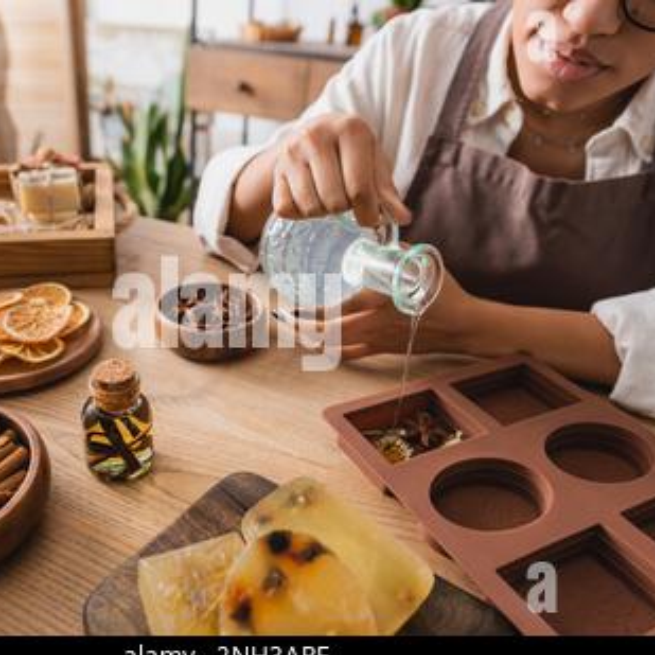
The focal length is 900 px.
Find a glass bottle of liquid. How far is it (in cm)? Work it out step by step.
Position in the image: (346, 263)
Endpoints: (261, 251), (441, 278)
Size in the image = √((441 − 261)² + (278 − 251)²) = 182 px
Actual size ≈ 14.3 cm
Distance = focal length × actual size / size in the image = 900 × 14.3 / 182 = 70.7 cm
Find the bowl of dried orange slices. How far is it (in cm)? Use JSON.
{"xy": [5, 342], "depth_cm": 66.7}
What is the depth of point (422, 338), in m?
0.686
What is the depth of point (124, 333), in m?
0.727
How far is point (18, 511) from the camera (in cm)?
49.6
